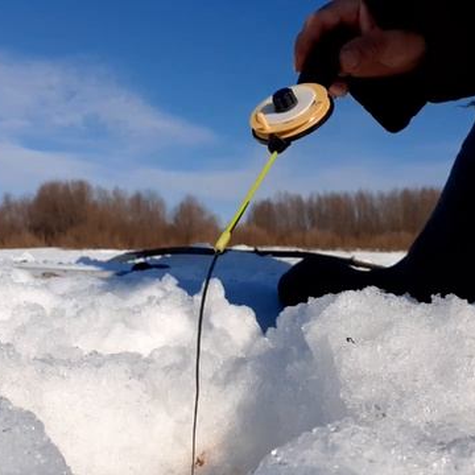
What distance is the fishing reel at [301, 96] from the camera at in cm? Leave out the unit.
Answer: 82.4
